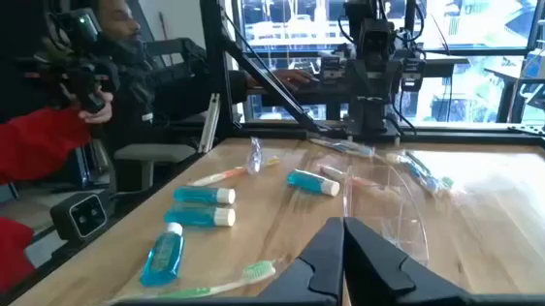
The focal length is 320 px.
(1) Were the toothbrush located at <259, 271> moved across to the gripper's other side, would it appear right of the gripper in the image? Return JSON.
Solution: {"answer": "yes"}
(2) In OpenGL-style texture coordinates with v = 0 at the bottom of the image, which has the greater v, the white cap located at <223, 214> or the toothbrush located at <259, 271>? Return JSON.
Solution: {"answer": "the white cap"}
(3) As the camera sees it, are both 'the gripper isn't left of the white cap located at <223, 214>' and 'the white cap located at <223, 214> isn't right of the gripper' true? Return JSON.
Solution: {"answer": "yes"}
